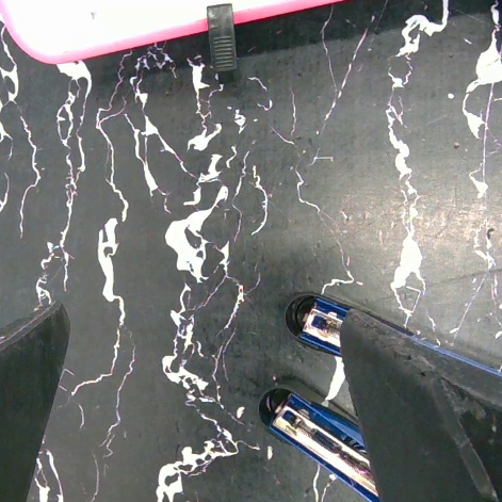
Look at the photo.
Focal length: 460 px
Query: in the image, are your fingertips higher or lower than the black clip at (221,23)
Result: Lower
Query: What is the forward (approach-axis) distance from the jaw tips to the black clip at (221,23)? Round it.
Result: Roughly 0.15 meters
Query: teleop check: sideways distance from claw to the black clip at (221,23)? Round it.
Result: 0.01 meters right
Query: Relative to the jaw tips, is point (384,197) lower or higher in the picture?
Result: Higher
